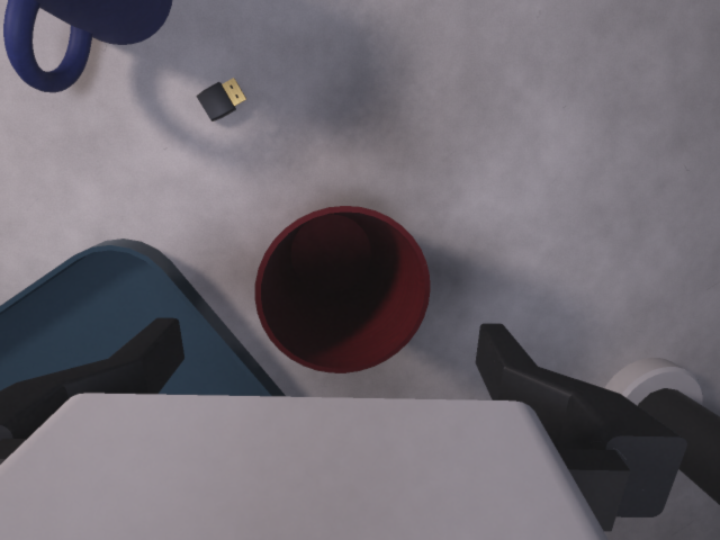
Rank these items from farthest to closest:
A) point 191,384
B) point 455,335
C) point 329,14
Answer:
point 455,335 > point 191,384 > point 329,14

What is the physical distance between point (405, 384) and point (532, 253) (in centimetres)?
14.6

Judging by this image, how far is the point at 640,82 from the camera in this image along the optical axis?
301 millimetres

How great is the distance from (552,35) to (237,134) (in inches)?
8.85

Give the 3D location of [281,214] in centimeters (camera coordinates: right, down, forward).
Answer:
(-5.5, -3.9, 28.9)

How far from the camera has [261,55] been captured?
261 millimetres

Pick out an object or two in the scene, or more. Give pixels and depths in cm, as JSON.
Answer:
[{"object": "cup", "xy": [342, 289], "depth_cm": 30.6}, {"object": "plug", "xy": [221, 99], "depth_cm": 25.7}]

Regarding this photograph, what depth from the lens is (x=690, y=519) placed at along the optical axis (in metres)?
0.436

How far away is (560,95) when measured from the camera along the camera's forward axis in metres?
0.295

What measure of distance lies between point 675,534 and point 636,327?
10.35 inches

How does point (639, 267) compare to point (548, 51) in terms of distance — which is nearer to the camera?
point (548, 51)

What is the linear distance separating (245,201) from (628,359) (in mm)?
352

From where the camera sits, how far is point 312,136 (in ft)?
0.912

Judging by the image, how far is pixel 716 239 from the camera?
0.347 metres

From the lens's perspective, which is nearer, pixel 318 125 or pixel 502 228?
pixel 318 125

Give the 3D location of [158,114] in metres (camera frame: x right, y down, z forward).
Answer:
(-0.128, -0.099, 0.261)

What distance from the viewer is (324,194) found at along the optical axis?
290 mm

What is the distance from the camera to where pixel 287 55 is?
0.263 meters
